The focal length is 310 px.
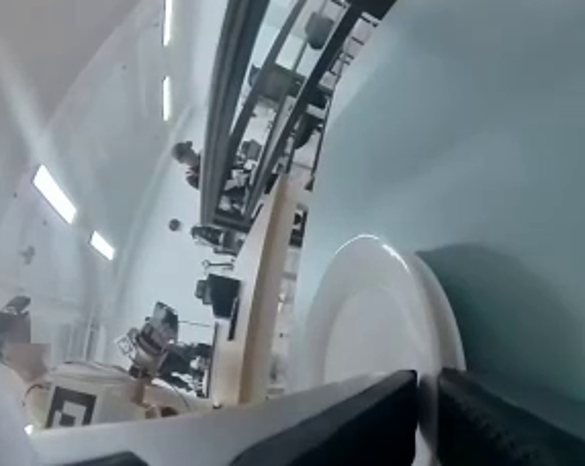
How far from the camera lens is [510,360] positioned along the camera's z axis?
0.278 feet

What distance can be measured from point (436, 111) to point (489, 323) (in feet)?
0.458

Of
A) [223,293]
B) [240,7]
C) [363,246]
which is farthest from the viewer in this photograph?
[223,293]

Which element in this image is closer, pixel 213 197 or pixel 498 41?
pixel 498 41

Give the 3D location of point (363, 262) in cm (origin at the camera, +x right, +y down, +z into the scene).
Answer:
(3.8, 1.7, 16.9)

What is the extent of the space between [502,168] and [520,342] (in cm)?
7.4

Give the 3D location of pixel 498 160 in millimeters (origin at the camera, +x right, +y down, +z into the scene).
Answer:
(86, -33, 111)

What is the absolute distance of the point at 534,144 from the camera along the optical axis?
92mm

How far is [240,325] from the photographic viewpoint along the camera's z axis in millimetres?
981

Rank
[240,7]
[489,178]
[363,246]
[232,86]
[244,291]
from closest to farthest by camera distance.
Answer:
[489,178], [363,246], [240,7], [232,86], [244,291]

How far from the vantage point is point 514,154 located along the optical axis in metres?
0.102

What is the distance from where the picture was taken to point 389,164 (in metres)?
0.221

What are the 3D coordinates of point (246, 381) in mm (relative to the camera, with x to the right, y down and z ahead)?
(-135, 374, 807)

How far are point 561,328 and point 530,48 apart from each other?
0.428 ft

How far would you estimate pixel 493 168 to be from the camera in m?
0.113

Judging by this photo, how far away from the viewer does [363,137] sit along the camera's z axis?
11.69 inches

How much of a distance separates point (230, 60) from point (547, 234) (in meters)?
0.811

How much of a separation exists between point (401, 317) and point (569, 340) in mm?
82

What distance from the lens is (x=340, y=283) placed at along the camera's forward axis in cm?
19.4

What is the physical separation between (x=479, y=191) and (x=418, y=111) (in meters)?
0.105

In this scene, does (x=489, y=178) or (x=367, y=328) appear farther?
(x=367, y=328)

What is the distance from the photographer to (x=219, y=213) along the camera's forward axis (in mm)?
1800

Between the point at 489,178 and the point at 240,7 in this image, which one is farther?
the point at 240,7
